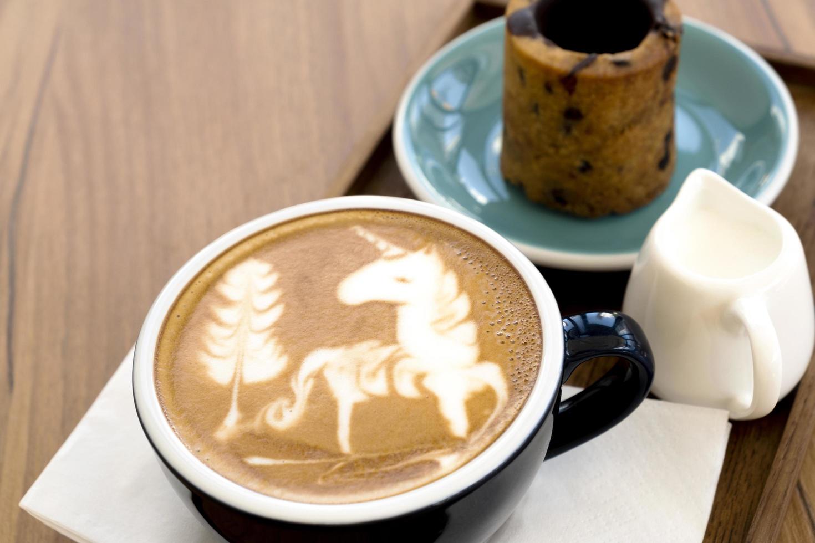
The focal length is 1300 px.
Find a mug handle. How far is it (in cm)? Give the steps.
Position in the image: (610, 386)
Edges: (572, 447), (622, 314)
Span in the image = √((622 - 572)² + (447 - 314)²) = 142 px
True span ≈ 4.0 cm
Depth = focal length · true span / span in the image = 1300 · 4.0 / 142 = 36.6 cm
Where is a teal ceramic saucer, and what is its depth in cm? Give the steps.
Position in the image: (707, 135)
Edges: (397, 154), (794, 128)
Span in the image = √((794 - 397)² + (154 - 128)²) = 398 px
True span ≈ 15.3 cm
Depth = focal length · true span / span in the image = 1300 · 15.3 / 398 = 50.0 cm
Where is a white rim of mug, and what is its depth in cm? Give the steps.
Position in the image: (361, 508)
Edges: (136, 407), (560, 352)
Span in the image = √((560 - 136)² + (407 - 352)²) = 428 px
True span ≈ 11.1 cm
Depth = focal length · true span / span in the image = 1300 · 11.1 / 428 = 33.7 cm
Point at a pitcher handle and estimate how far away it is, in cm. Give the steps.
Position in the image: (761, 359)
Edges: (756, 298), (761, 416)
Span in the image = √((761 - 756)² + (416 - 298)²) = 118 px
True span ≈ 3.3 cm
Depth = focal length · true span / span in the image = 1300 · 3.3 / 118 = 36.4 cm
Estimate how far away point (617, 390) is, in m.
0.369
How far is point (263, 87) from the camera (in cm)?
55.6
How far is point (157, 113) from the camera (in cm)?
54.4
